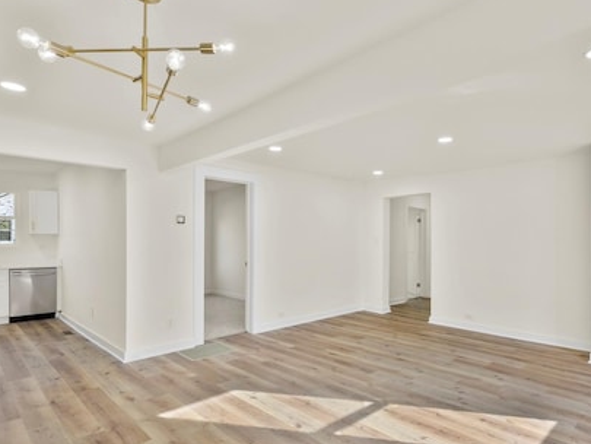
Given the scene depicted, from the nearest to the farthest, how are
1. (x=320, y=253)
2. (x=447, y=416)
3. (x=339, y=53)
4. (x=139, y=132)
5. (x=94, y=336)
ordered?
(x=339, y=53) → (x=447, y=416) → (x=139, y=132) → (x=94, y=336) → (x=320, y=253)

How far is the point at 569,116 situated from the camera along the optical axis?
306 centimetres

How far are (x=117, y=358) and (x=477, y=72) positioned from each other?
173 inches

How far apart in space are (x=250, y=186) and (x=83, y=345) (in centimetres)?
296

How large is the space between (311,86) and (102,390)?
3113mm

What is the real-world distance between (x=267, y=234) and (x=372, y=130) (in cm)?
242

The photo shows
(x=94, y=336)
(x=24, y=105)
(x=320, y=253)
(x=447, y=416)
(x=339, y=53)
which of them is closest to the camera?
(x=339, y=53)

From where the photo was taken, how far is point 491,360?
390 cm

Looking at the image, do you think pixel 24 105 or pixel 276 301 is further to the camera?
pixel 276 301

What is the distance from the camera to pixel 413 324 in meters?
5.61

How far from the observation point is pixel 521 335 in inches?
184

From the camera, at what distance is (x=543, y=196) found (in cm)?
461

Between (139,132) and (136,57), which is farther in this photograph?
(139,132)

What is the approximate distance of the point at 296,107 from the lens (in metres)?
2.63

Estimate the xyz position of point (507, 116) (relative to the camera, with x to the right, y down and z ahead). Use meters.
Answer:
(1.81, -0.89, 3.09)

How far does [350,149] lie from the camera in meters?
4.42

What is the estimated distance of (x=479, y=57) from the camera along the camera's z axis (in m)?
1.70

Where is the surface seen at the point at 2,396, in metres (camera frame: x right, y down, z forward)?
(-2.48, 1.50, 3.24)

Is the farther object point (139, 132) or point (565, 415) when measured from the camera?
point (139, 132)

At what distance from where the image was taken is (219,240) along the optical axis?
29.7 feet

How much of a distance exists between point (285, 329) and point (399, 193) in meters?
3.02

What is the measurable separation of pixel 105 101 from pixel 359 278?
197 inches

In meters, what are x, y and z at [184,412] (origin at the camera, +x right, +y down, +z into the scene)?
(-0.85, 1.50, 2.86)
